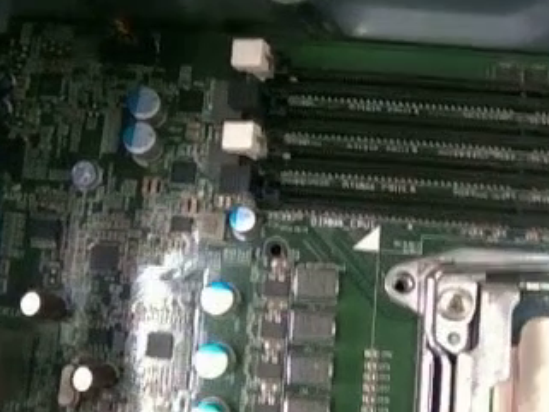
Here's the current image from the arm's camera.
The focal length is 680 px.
At what distance from the camera does the socket near (445,411) appear, in centimetres? Number only. -> 16
What depth would a depth sensor at the camera report for the spot at pixel (257,394), in centimetres? Number only. -> 17
How far would I have to move to get from the socket near (445,411) to the spot at pixel (98,111) in a straight line, in centimetres? Number only. -> 12
depth of the spot at pixel (455,236)
Answer in centimetres. Number only. -> 17
Depth of the spot at pixel (394,344) from the viewer, in centimetres? Number only. -> 17
For the log: distance between the spot at pixel (467,5) and the spot at pixel (455,236), in centimetres? Number only. -> 6
